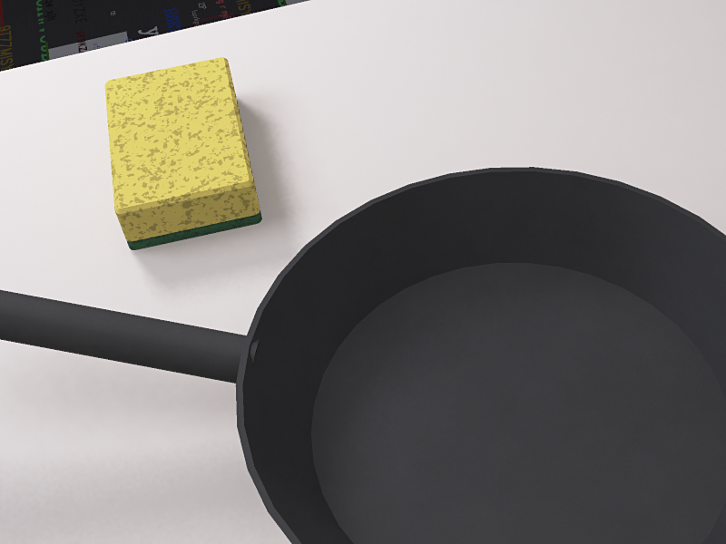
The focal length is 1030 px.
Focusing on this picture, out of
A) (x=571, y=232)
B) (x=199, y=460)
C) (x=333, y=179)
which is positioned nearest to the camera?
(x=199, y=460)

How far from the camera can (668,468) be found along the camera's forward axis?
17.38 inches

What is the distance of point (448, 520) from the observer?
0.43 m

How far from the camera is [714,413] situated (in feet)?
1.50

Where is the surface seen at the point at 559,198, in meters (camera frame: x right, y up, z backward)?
(0.096, 0.036, -0.507)

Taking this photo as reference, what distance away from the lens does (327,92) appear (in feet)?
2.06

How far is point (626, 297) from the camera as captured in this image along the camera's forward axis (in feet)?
1.65

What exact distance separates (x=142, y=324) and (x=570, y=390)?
0.639ft

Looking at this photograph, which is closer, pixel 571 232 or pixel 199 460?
pixel 199 460

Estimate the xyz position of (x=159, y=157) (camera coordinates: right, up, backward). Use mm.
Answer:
(-110, 62, -557)

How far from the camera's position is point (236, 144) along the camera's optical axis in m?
0.56

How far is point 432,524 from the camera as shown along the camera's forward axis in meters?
0.43

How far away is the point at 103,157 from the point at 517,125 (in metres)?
0.24

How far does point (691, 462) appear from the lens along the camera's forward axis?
442 millimetres

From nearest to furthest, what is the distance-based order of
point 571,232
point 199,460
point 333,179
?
1. point 199,460
2. point 571,232
3. point 333,179

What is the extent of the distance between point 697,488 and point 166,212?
292 millimetres

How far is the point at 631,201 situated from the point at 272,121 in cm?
22.6

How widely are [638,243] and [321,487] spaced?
0.19 meters

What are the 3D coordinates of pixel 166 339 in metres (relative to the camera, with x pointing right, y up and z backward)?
(-0.086, -0.029, -0.451)

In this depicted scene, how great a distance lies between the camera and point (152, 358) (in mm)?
453

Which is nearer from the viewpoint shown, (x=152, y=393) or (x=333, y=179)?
(x=152, y=393)

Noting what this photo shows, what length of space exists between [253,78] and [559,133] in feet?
0.63
